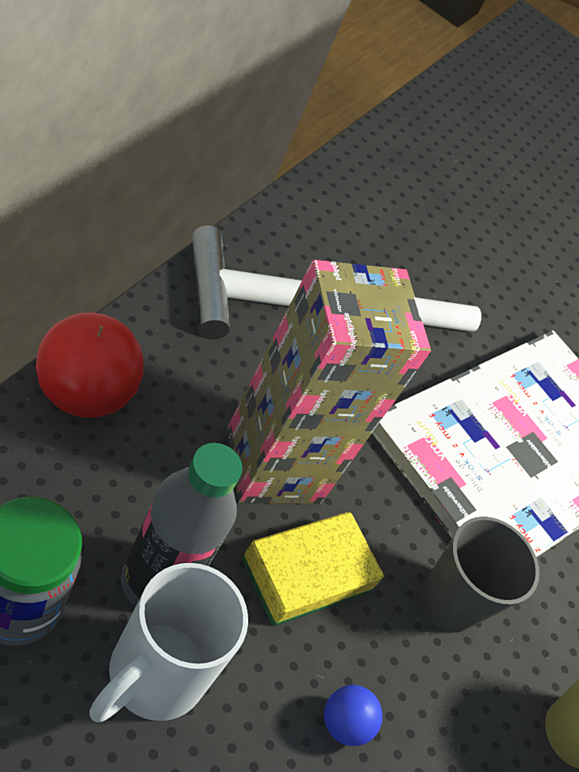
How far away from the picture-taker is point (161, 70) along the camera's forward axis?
119.5cm

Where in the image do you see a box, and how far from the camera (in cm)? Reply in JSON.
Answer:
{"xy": [326, 381], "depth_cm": 64.8}

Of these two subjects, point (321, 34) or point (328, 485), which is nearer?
point (328, 485)

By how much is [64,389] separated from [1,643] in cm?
18.4

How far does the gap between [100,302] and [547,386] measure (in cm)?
82.0

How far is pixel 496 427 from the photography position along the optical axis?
883 millimetres

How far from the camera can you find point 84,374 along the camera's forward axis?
716mm

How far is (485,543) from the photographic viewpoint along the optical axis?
75.9cm

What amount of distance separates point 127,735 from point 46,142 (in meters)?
0.68

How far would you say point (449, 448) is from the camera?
2.791 ft

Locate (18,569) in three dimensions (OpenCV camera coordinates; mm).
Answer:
(-159, 108, 582)

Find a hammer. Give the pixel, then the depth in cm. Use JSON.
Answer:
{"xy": [279, 292], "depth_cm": 88.6}

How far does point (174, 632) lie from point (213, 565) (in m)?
0.06

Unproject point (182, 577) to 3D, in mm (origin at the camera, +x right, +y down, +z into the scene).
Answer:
(-68, 121, 627)

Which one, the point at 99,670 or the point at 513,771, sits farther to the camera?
the point at 513,771

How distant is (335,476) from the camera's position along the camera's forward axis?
2.492 feet

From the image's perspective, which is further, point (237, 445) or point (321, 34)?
point (321, 34)

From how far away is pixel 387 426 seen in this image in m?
0.84

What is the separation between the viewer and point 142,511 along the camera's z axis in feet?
2.43
